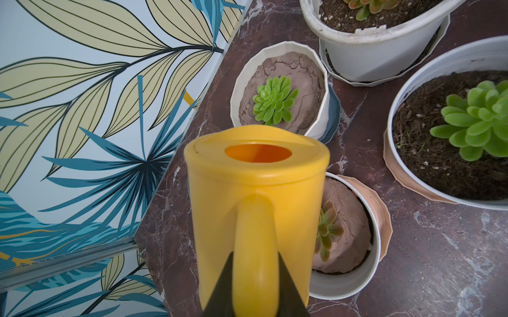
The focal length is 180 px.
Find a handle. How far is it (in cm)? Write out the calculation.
Location: (256, 253)
Edge pixels: (233, 255), (277, 255)
Apparent size = 277 - 233 = 44 px
True size ~ 1.6 cm
Depth = focal length * true size / apparent size = 180 * 1.6 / 44 = 6.5 cm
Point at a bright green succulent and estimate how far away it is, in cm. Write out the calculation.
Location: (274, 100)
Edge pixels: (254, 95), (293, 104)
Apparent size = sqrt((293 - 254)**2 + (104 - 95)**2) = 40 px
True size ~ 5.3 cm
Depth = focal length * true size / apparent size = 180 * 5.3 / 40 = 23.9 cm
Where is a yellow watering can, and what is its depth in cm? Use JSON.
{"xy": [256, 167], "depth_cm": 8.4}
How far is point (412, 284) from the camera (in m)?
0.24
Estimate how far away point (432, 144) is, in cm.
17.8
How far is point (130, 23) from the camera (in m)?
0.33
